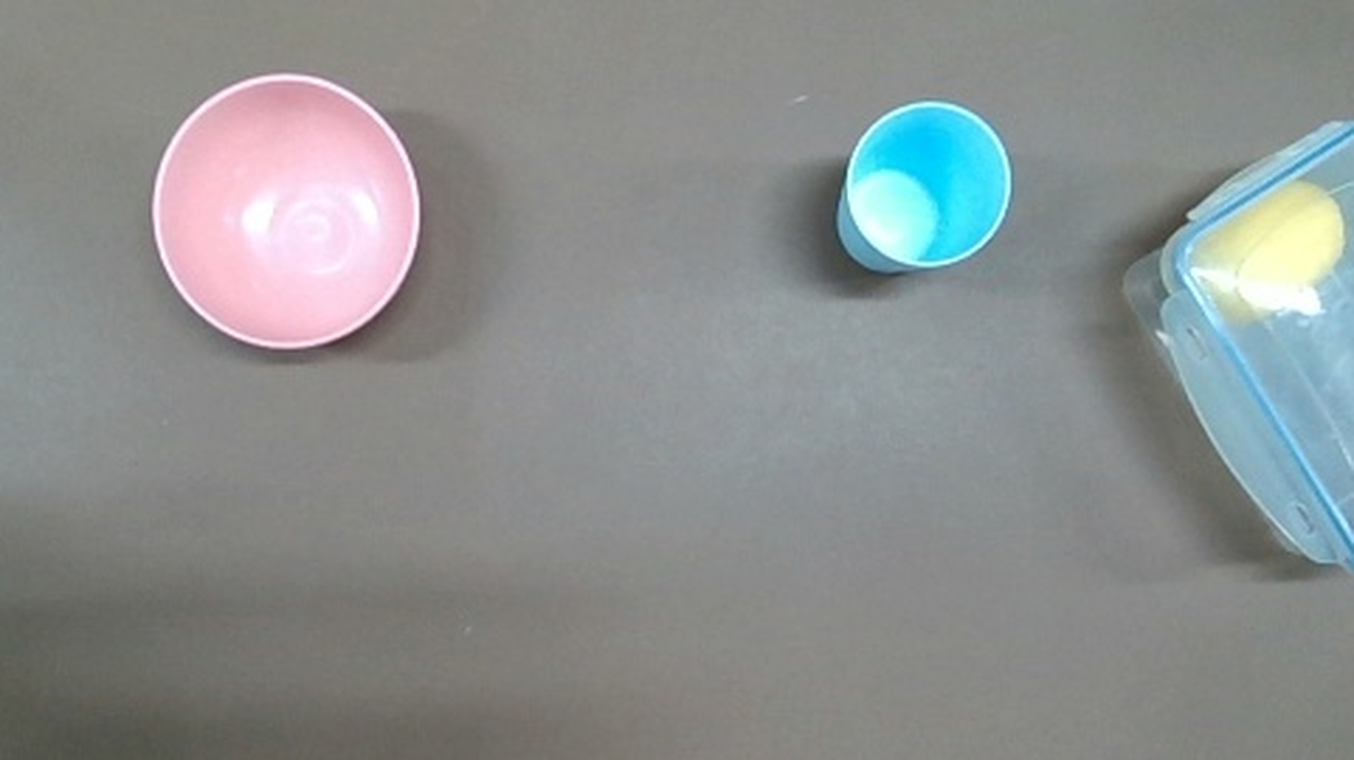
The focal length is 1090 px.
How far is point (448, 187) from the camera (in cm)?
58.9
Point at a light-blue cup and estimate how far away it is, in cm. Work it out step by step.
Position in the image: (927, 192)
Edges: (845, 187), (1009, 187)
Size in the image = 1009 - 845 = 164 px
Actual size ≈ 8.6 cm
Distance = focal length · actual size / size in the image = 1090 · 8.6 / 164 = 57.2 cm
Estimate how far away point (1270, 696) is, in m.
0.599
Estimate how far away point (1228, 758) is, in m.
0.602
